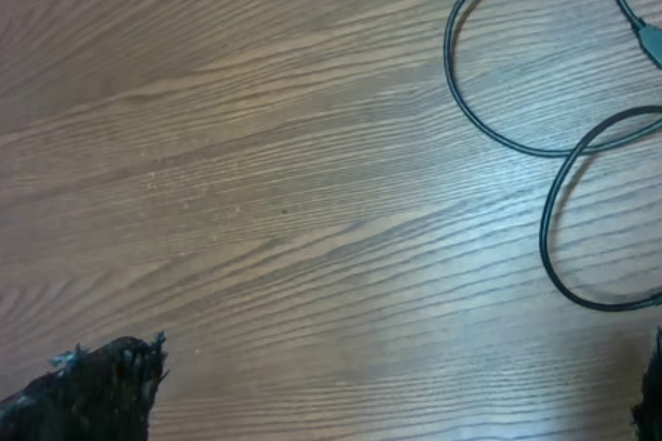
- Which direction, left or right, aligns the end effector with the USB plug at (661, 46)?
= right
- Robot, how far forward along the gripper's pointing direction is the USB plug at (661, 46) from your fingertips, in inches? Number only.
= 10.4
